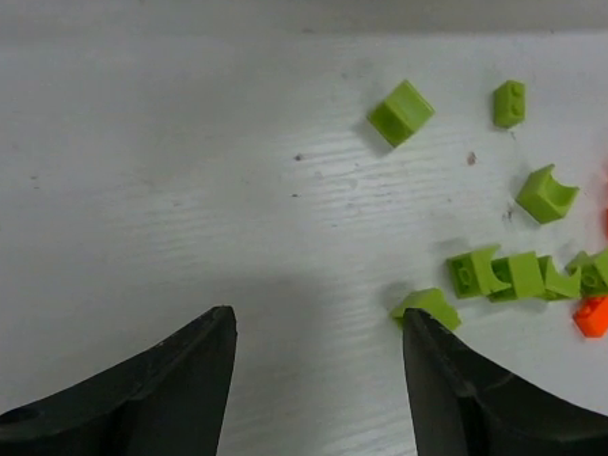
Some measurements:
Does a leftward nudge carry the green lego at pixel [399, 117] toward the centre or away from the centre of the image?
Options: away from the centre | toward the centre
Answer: toward the centre
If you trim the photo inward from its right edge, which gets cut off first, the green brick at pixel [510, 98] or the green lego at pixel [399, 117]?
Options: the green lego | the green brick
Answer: the green brick
